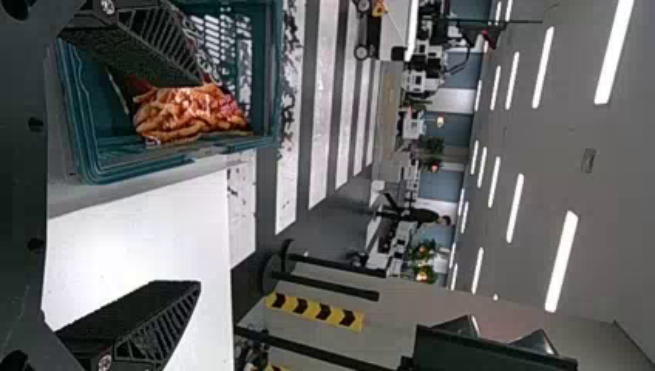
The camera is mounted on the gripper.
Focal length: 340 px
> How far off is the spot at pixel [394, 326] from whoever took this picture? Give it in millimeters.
About 2461 mm
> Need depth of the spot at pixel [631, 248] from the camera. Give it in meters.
About 2.591 m
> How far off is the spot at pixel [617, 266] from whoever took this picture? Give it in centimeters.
About 273.4 cm
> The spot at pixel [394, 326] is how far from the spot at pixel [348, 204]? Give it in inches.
About 108.5 in
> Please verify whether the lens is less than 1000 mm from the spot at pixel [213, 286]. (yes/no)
Yes
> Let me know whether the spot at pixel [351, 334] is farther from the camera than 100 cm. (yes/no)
Yes
